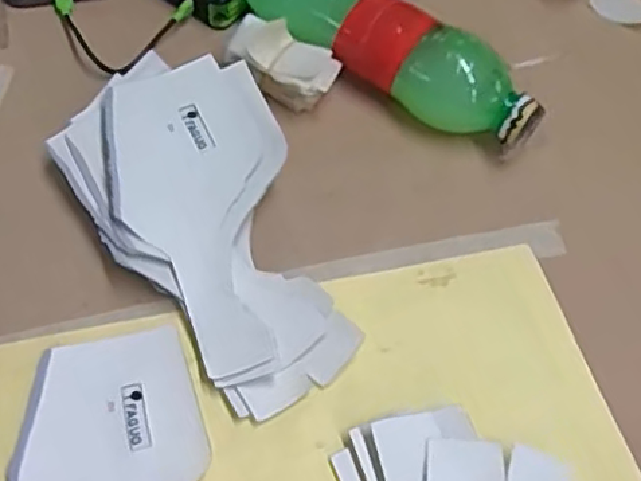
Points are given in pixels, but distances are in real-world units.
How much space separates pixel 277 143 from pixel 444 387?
16.4 cm

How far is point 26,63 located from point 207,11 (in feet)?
0.406

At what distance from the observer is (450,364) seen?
1.394ft

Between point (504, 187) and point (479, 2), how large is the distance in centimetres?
15.7

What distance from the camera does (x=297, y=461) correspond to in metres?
0.388

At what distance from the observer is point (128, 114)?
449 mm

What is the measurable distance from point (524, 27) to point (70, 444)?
410 millimetres

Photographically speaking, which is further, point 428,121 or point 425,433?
point 428,121

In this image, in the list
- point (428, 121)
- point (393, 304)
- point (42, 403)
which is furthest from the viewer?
point (428, 121)

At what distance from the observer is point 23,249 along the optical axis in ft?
1.408

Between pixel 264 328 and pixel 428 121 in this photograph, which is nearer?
pixel 264 328

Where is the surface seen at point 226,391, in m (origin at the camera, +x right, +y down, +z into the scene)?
(-0.048, 0.077, 0.394)

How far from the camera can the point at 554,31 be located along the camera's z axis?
1.841 feet

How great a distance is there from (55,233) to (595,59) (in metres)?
0.379

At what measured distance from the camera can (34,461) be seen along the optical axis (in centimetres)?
36.6

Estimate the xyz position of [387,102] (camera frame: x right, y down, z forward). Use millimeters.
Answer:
(43, -88, 502)

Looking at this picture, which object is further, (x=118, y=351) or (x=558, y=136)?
(x=558, y=136)

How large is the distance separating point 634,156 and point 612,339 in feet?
0.431

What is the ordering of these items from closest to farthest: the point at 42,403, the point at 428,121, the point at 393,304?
the point at 42,403 → the point at 393,304 → the point at 428,121

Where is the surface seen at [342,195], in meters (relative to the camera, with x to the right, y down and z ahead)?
(0.013, -0.027, 0.468)

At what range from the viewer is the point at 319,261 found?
0.446 meters

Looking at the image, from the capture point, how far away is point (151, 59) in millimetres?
474

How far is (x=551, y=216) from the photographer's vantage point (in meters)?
0.479
